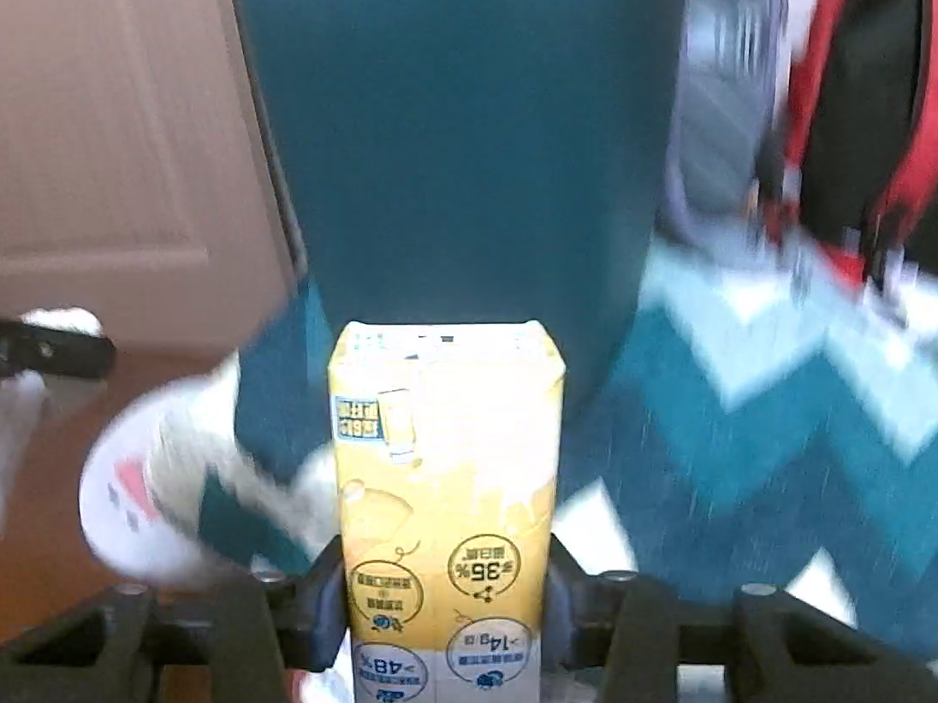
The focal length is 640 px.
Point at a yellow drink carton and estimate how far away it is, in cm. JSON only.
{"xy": [443, 417], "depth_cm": 10.1}
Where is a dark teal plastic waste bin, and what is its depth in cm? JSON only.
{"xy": [467, 101], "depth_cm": 25.0}
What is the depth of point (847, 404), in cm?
41.1
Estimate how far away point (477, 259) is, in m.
0.32
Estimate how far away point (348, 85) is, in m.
0.27
